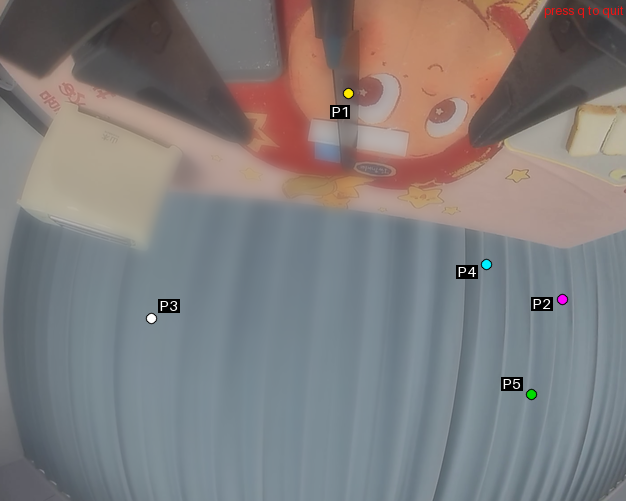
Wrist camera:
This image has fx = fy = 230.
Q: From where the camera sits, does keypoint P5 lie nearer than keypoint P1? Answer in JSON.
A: {"answer": false}
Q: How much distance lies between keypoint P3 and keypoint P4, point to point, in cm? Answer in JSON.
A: {"answer_cm": 158.2}
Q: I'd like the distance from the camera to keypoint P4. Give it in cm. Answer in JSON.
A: {"answer_cm": 90.6}
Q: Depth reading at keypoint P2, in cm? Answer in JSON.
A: {"answer_cm": 84.3}
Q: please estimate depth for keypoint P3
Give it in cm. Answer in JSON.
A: {"answer_cm": 95.0}
